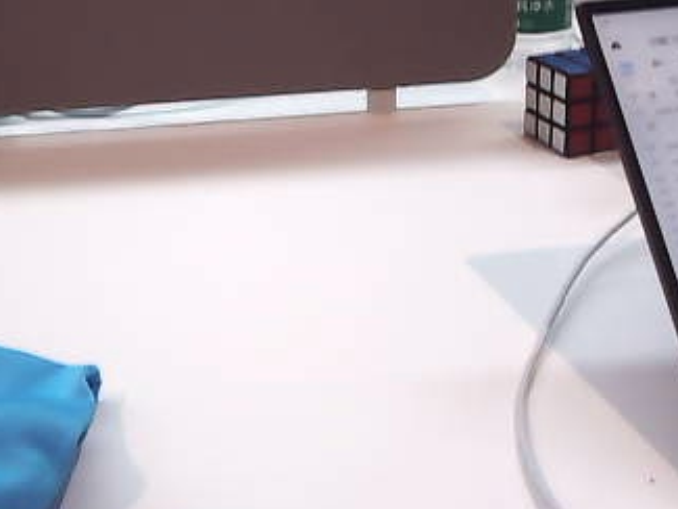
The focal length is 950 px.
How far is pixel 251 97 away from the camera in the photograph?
753 millimetres

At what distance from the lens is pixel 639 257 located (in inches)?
21.53

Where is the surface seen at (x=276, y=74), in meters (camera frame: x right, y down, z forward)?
(-0.049, -0.143, 0.744)

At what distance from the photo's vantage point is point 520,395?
431mm

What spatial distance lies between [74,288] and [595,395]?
277mm

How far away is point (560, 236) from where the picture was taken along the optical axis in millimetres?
570

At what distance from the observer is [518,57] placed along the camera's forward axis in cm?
84.8

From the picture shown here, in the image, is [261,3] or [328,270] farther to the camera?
[261,3]

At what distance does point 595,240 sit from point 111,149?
14.44 inches

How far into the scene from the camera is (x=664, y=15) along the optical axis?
422mm

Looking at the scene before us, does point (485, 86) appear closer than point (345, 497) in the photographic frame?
No

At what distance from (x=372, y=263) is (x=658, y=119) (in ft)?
0.62

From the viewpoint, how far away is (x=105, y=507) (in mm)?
365

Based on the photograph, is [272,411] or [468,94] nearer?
[272,411]

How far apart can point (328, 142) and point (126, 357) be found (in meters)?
0.31

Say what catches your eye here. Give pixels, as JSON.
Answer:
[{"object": "white cable", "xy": [530, 468]}]

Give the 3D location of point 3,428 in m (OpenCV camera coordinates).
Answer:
(-0.122, 0.064, 0.341)

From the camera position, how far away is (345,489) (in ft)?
1.24
